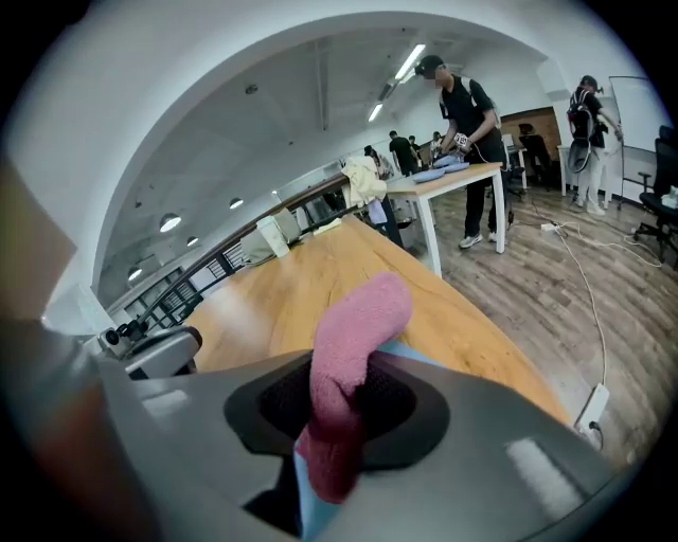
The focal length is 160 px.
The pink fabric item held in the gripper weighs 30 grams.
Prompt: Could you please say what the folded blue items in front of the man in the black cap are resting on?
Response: on a table with white legs

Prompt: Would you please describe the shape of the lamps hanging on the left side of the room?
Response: The lamps on the left are round.

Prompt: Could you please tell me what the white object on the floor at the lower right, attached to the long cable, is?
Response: a power strip

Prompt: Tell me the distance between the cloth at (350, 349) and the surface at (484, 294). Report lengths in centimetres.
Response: 127.5 cm

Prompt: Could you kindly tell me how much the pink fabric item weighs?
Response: 30 grams

